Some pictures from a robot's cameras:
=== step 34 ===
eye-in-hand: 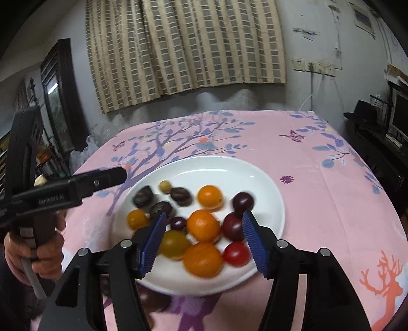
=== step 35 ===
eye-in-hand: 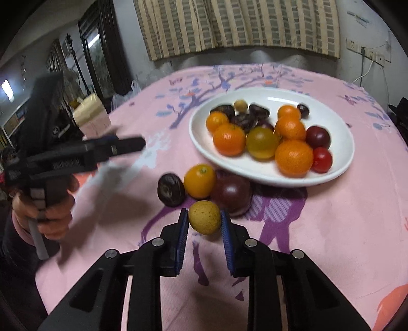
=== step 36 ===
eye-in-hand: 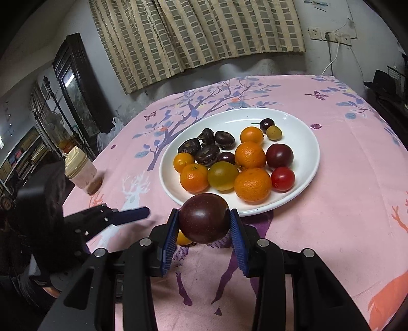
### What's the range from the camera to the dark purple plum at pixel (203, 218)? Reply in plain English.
Roughly 10.5 centimeters from the viewpoint.

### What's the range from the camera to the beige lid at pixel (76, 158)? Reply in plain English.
The depth is 29.1 centimeters.

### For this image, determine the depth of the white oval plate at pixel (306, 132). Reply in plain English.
Depth: 20.9 centimeters.

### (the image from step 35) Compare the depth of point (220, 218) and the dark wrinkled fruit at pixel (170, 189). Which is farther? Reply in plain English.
The farther one is the dark wrinkled fruit at pixel (170, 189).

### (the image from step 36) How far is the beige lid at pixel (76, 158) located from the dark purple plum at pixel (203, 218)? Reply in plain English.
Roughly 37.5 centimeters.

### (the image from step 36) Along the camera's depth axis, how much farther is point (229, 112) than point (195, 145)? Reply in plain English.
Estimated 5.1 centimeters.

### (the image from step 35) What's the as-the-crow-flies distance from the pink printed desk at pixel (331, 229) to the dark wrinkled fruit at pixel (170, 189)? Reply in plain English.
It comes to 17.7 centimeters.

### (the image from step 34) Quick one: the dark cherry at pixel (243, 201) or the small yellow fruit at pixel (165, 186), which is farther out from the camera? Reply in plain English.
The more distant is the small yellow fruit.

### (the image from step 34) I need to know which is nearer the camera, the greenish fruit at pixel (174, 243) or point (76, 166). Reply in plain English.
The greenish fruit at pixel (174, 243) is closer to the camera.

